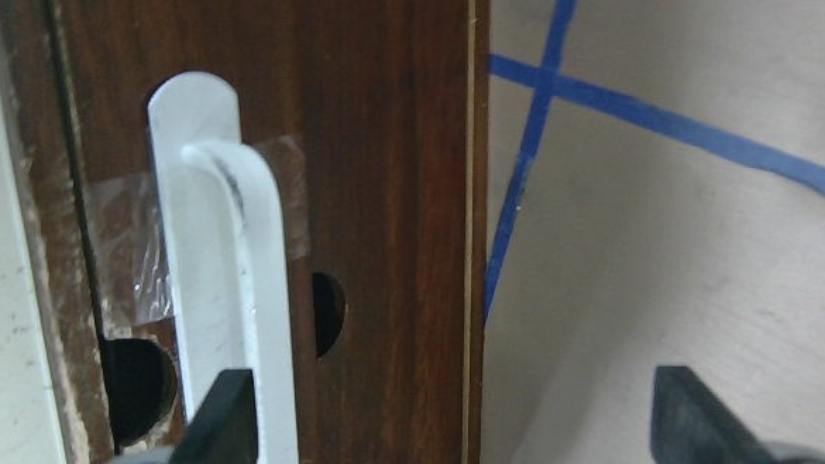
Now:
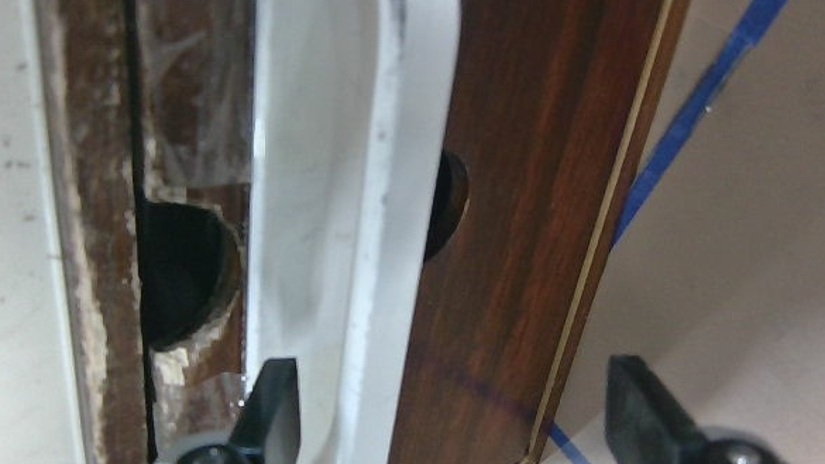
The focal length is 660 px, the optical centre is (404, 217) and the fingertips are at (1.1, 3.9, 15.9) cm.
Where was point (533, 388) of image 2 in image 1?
[450, 451]
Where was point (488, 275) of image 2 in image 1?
[380, 359]
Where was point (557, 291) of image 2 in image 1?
[446, 364]
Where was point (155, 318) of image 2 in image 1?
[121, 422]
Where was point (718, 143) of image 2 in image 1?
[530, 230]
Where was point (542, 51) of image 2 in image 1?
[377, 192]
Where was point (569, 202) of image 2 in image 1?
[434, 293]
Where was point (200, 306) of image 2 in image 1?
[152, 410]
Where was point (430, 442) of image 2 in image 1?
out of view
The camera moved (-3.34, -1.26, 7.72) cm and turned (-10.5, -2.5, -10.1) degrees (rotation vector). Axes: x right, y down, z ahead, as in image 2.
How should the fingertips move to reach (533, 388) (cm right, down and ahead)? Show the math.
Match in image 1: (450, 451)
Lens distortion: small
Without the rotation = (450, 451) rotated by (10.5, 2.5, 10.1) degrees = (447, 329)
Disparity in x = 447 - 533 = -86 px
Pixels from centre = 447 - 404 = 43 px
Depth = (focal length * move right - pixels from centre * move ahead) / disparity = (660 * (-3.34) - 43 * 7.72) / (-86) = (-2204.4 - 331.96) / (-86) = -2536.36 / (-86) = 29.5 cm
Right of the camera = (x - centre x) * depth / focal length = (533 - 404) * 29.5 / 660 = 5.8 cm
Down from the camera = (y - centre y) * depth / focal length = (388 - 217) * 29.5 / 660 = 7.6 cm
From the fingertips = (right, down, depth) - fingertips = (5.8, 7.6, 29.5) - (1.1, 3.9, 15.9) = (4.7, 3.7, 13.6) cm
Between the fingers? no
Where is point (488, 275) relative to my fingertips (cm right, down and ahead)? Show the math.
Match in image 1: (380, 359)
Lens distortion: small
Without the rotation = (380, 359) rotated by (10.5, 2.5, 10.1) degrees = (395, 233)
Disparity in x = 395 - 488 = -93 px
Pixels from centre = 395 - 404 = -9 px
Depth = (focal length * move right - pixels from centre * move ahead) / disparity = (660 * (-3.34) - (-9) * 7.72) / (-93) = (-2204.4 - (-69.48)) / (-93) = -2134.92 / (-93) = 23.0 cm
Right of the camera = (x - centre x) * depth / focal length = (488 - 404) * 23.0 / 660 = 2.9 cm
Down from the camera = (y - centre y) * depth / focal length = (275 - 217) * 23.0 / 660 = 2.0 cm
From the fingertips = (right, down, depth) - fingertips = (2.9, 2.0, 23.0) - (1.1, 3.9, 15.9) = (1.8, -1.9, 7.1) cm
Between the fingers? no
